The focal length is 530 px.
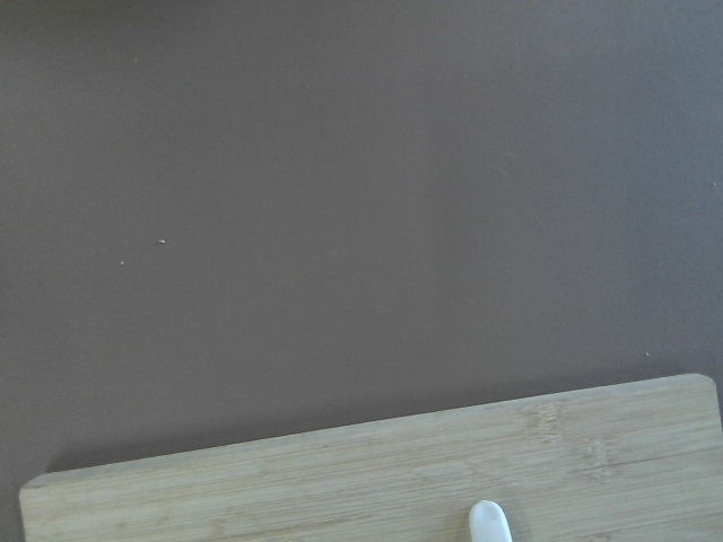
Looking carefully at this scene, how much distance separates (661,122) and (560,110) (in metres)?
0.05

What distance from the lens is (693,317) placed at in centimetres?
27.0

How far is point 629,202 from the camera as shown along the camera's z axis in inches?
10.68

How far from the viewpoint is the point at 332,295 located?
0.868 feet

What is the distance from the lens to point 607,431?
24.9cm

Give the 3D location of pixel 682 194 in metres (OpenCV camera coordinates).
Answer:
(0.167, -0.041, 0.272)

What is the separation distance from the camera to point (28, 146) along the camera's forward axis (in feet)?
0.86

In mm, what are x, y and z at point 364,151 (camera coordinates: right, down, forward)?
(1, -62, 268)

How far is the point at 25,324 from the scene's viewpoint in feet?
0.85

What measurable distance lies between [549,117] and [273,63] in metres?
0.14

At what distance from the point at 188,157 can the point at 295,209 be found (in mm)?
60

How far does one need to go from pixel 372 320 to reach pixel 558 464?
11.1cm

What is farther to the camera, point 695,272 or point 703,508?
point 695,272

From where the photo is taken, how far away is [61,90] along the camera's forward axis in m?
0.26

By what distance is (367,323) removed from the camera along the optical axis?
264 mm

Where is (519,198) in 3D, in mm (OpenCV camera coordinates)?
(80, -39, 269)

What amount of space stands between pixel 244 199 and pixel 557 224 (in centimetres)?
16.0

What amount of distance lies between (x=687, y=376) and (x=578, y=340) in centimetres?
5.3

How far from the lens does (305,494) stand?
244 mm
